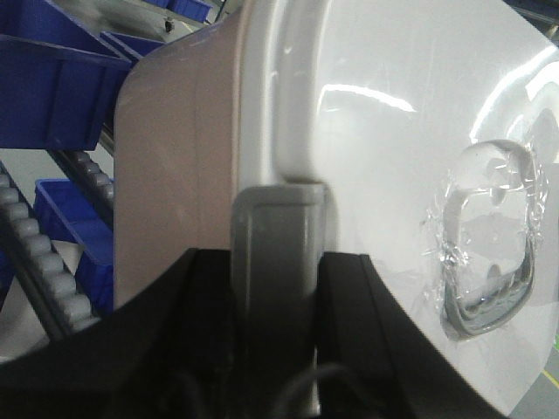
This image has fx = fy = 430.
How far does the point at <299, 208> lie from the point of view of this shot? About 4.2 in.
What is the direct line distance between the point at <299, 208> and the point at <264, 41>? About 1.9 in.
Can you tell me whether the point at <141, 146> or the point at <217, 152> is closer to the camera? The point at <217, 152>.
For the log: distance between the point at <145, 260> and the point at <141, 146>? About 2.1 in.
